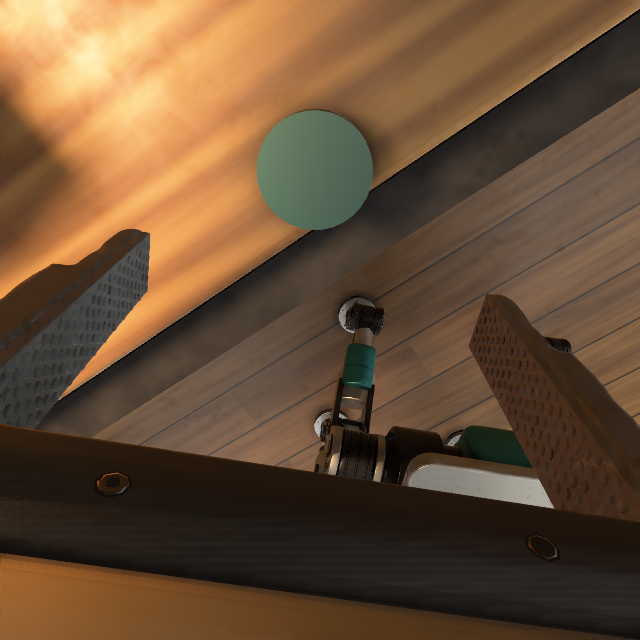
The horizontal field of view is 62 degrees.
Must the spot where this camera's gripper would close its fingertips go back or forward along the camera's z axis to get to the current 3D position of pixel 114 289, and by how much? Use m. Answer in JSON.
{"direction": "back", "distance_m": 0.041}

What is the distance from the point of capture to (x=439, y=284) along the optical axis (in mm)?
1328

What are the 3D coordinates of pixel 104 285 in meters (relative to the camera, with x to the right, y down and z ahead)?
(-0.064, -0.010, 0.158)

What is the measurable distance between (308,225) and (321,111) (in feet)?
0.314

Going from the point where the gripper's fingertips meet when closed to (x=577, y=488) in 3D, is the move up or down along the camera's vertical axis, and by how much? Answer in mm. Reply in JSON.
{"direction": "down", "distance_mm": 51}

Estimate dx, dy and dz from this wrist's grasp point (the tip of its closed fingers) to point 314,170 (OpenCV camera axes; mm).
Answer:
(-3, -117, 250)

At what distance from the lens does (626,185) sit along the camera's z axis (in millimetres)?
1225

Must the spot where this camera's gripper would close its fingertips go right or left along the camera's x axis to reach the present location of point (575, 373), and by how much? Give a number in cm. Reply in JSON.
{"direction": "right", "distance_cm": 7.4}

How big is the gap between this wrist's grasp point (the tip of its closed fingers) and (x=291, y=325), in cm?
117.2

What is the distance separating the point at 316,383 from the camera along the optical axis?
4.751ft

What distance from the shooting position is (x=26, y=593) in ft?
0.176

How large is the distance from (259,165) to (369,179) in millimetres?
95

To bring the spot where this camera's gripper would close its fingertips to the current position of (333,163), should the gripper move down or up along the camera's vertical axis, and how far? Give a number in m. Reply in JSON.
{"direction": "up", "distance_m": 0.122}

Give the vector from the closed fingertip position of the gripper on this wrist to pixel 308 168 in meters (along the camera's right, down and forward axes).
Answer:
(-0.008, -0.118, 0.249)

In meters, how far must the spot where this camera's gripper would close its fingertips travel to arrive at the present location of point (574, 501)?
0.115

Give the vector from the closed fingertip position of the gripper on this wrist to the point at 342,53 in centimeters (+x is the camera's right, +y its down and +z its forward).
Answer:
(2.0, -21.1, 23.7)

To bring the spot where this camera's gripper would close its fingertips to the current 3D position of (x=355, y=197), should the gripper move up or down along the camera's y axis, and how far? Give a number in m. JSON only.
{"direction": "up", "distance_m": 0.096}

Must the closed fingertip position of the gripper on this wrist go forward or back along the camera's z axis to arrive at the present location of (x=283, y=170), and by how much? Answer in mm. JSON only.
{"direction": "forward", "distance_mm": 250}

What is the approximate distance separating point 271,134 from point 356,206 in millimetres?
94

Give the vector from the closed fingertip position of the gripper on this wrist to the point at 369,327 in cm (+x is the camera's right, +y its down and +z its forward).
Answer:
(10.2, 2.6, 88.2)
